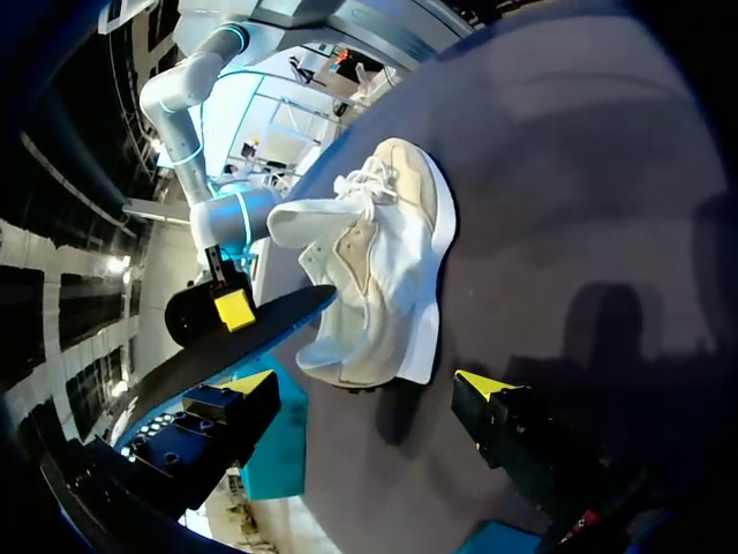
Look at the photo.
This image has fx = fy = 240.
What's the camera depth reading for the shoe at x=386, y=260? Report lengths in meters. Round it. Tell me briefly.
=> About 0.20 m from the camera.
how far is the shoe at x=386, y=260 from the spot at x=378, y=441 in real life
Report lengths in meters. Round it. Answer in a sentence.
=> My estimate is 0.23 m.
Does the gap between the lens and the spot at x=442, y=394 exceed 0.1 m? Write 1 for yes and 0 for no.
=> 1
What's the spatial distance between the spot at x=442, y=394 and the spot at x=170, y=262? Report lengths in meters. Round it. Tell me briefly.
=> Around 7.63 m.
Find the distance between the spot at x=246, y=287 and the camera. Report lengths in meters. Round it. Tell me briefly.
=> Roughly 0.25 m.
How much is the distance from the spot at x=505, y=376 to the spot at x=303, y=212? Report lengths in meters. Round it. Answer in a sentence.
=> It comes to 0.20 m.
